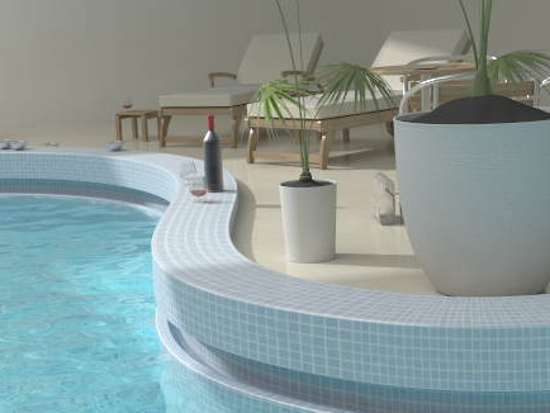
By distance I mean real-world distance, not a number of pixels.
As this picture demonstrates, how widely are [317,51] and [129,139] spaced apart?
190cm

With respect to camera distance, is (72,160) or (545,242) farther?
(72,160)

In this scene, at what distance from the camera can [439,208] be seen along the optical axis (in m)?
3.96

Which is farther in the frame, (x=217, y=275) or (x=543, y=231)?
(x=217, y=275)

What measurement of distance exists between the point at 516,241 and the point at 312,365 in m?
0.83

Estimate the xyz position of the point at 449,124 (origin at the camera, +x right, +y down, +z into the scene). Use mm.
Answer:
(591, -280, 3869)

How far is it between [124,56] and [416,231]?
8419 mm

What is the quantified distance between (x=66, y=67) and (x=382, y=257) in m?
7.66

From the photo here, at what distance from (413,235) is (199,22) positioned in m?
8.61

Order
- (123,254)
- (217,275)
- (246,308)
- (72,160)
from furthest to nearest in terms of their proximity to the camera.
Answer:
1. (72,160)
2. (123,254)
3. (217,275)
4. (246,308)

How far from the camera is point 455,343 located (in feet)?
11.5

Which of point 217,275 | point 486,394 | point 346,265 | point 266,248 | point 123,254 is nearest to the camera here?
point 486,394

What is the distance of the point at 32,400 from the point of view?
396cm

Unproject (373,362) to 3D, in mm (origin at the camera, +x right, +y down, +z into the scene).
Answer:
(307, 492, 3606)

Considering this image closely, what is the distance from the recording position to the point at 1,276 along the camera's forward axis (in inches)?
234

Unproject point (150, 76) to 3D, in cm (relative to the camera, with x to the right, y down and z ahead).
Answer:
(-137, -142, 1221)

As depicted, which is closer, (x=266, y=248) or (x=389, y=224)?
(x=266, y=248)

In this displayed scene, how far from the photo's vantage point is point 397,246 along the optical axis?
5.05 meters

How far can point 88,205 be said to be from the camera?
811cm

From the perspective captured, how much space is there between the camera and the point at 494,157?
3.84 meters

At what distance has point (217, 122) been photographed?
37.1 ft

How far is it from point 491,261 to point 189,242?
4.85ft

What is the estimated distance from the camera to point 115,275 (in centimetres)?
585
